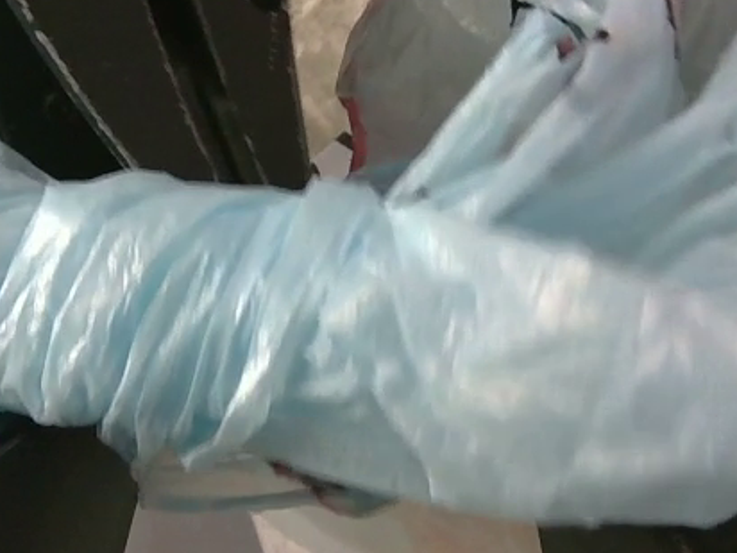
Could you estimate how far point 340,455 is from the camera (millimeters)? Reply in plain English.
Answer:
The range from the camera to point 340,455 is 80mm.
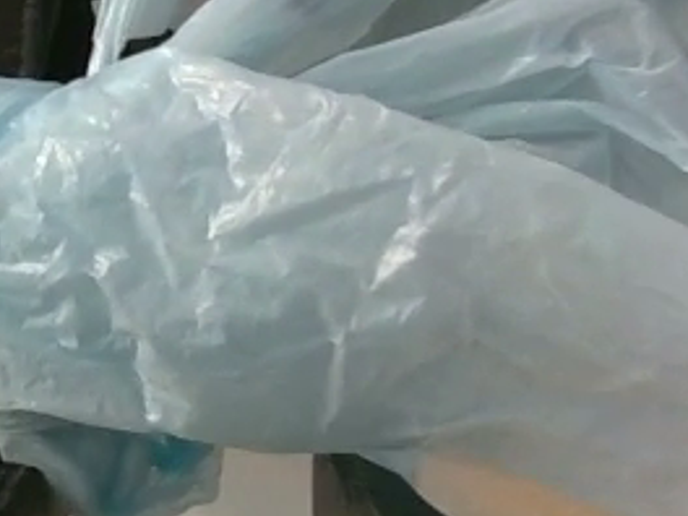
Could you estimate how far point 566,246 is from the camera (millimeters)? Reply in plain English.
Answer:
The range from the camera to point 566,246 is 109mm.
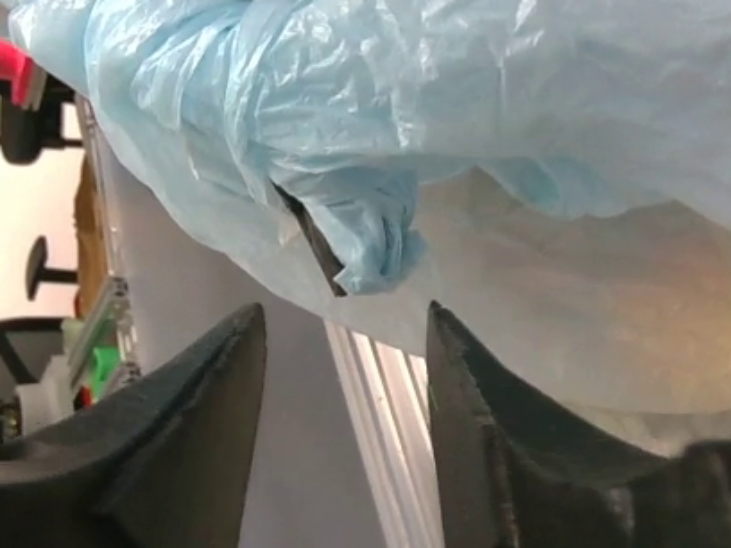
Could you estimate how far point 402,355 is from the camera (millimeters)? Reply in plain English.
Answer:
The range from the camera to point 402,355 is 449mm.
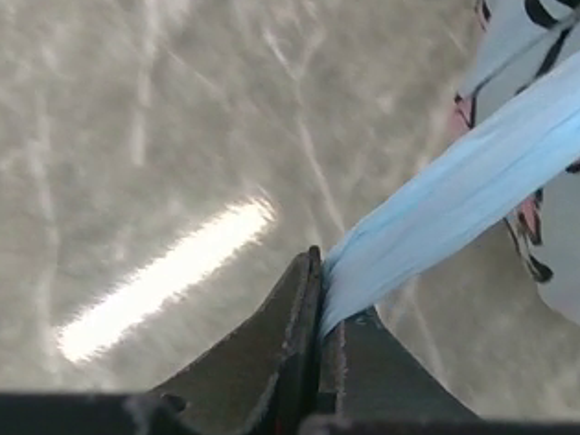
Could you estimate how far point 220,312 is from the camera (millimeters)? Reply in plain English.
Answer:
The range from the camera to point 220,312 is 337mm.
